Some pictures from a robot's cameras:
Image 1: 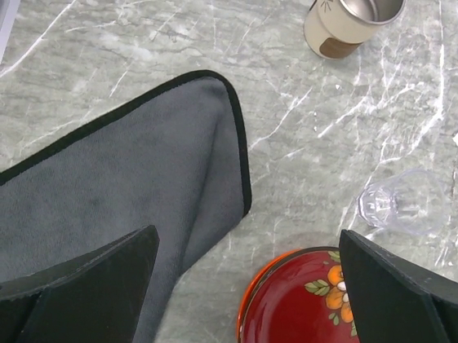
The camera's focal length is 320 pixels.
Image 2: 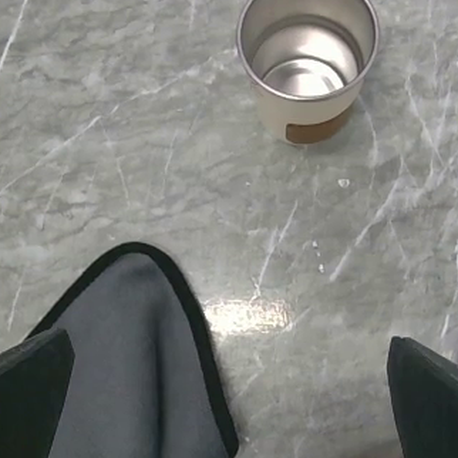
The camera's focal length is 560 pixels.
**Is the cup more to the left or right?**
right

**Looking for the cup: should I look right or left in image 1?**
right

